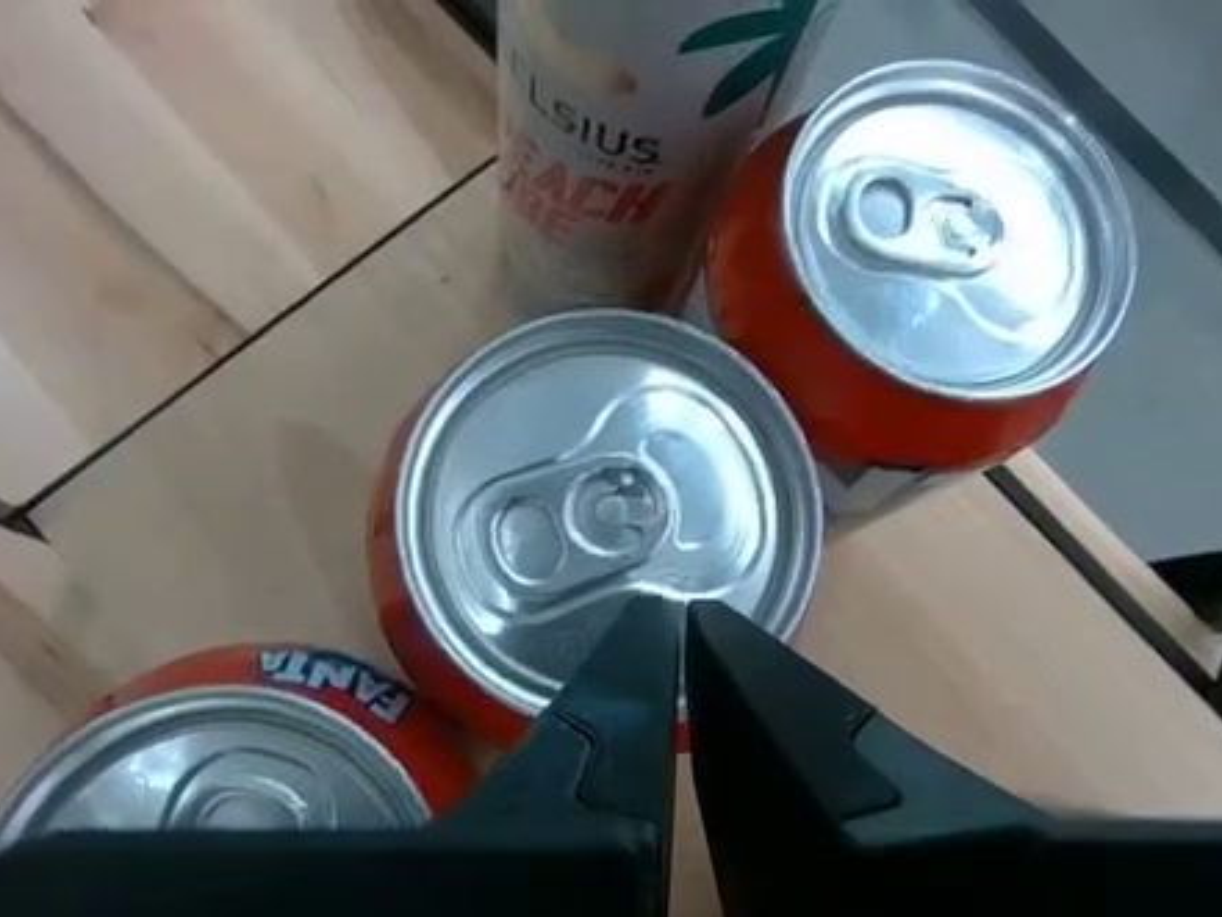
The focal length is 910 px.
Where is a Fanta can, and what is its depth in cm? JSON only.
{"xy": [220, 754], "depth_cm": 10.3}
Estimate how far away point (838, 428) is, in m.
0.132
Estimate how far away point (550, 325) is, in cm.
12.1
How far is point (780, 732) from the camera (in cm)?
7.1
